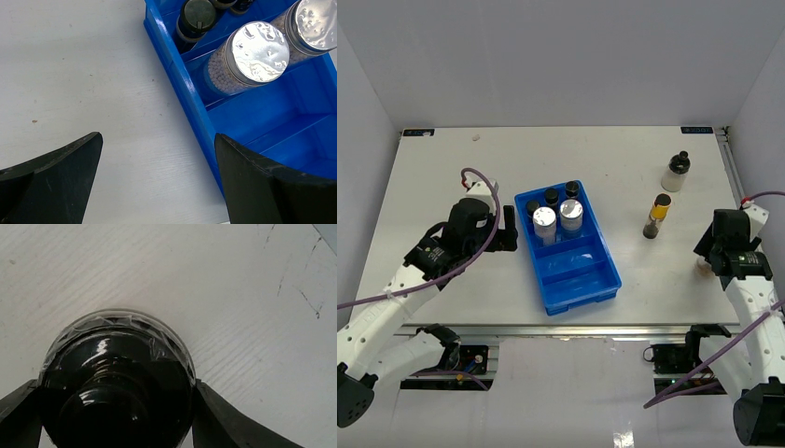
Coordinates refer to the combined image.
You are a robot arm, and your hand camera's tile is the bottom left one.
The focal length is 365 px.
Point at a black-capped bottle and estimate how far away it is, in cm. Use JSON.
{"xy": [116, 401], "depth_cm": 11.0}
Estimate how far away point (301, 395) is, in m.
0.235
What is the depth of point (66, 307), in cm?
23.3
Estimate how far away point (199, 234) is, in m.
0.228
